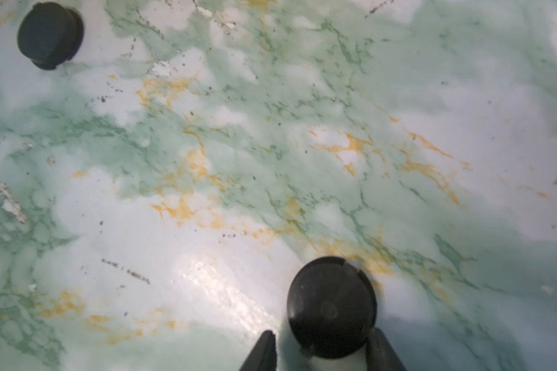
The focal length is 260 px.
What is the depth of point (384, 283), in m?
0.10
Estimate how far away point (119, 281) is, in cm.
11.9
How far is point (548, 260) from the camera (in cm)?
9.6
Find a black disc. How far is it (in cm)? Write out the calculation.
Pixel: (331, 301)
Opposite edges: (287, 307), (376, 307)
Size in pixels = 376 − 287 = 89 px
Real size ≈ 3.3 cm
Distance from the camera = focal length × real size ÷ size in pixels = 260 × 3.3 ÷ 89 = 9.6 cm
